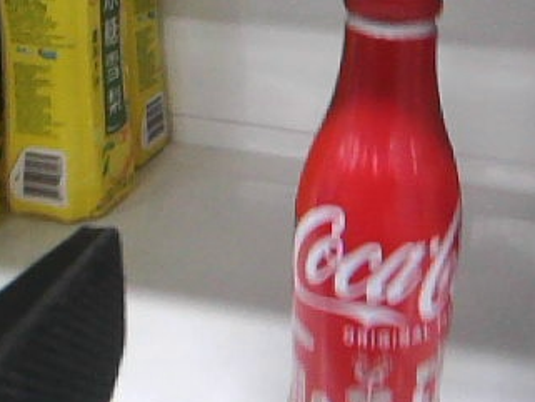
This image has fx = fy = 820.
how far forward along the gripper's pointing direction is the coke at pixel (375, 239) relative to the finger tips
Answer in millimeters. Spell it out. one hundred three millimetres
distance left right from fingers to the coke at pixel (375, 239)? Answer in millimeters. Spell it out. right by four millimetres
